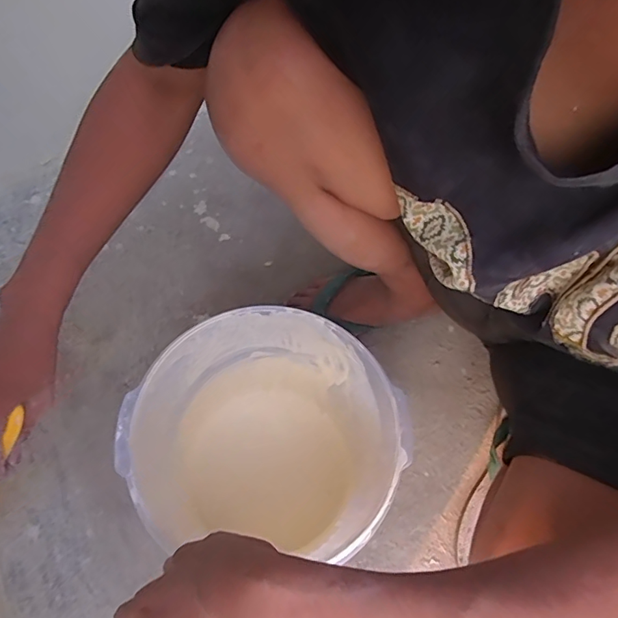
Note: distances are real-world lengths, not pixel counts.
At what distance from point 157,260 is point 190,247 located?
5.0 centimetres

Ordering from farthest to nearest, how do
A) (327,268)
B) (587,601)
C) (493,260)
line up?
(327,268) > (493,260) > (587,601)

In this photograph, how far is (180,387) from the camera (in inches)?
17.11

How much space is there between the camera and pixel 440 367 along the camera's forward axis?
0.611 meters

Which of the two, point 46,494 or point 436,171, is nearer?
point 436,171

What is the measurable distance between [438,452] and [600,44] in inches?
18.29

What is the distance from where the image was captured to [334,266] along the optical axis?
25.54 inches

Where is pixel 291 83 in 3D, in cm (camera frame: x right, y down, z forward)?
(-0.9, -11.7, 24.4)

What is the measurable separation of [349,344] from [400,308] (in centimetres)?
18.2

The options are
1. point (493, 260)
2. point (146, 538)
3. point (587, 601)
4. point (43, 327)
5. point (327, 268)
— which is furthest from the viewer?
point (327, 268)

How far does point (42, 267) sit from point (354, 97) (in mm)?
268

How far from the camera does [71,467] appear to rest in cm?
52.8

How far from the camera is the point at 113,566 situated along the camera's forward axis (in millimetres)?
484

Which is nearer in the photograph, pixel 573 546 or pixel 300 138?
pixel 573 546

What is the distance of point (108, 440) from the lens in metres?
0.544

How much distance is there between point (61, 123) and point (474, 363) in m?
0.697

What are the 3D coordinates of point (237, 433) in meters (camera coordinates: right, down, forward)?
(-0.083, 0.145, 0.546)

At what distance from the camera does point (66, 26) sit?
0.650 metres

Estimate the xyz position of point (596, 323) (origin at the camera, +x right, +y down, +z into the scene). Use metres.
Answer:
(0.152, 0.008, 0.249)

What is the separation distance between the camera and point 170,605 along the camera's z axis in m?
0.195

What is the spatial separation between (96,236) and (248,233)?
337mm

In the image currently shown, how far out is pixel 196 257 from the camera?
2.232ft

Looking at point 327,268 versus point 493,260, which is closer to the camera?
point 493,260
